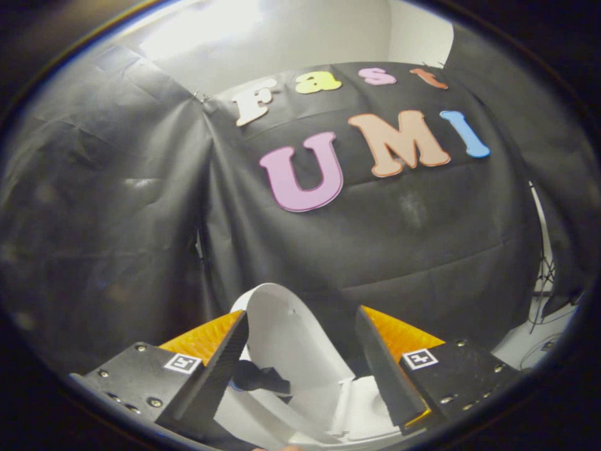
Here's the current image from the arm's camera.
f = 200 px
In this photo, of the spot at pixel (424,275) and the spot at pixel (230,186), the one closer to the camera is the spot at pixel (424,275).
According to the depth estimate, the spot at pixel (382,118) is 675 millimeters from the camera.
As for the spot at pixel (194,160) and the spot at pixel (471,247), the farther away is the spot at pixel (194,160).
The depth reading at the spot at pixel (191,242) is 608 millimeters.
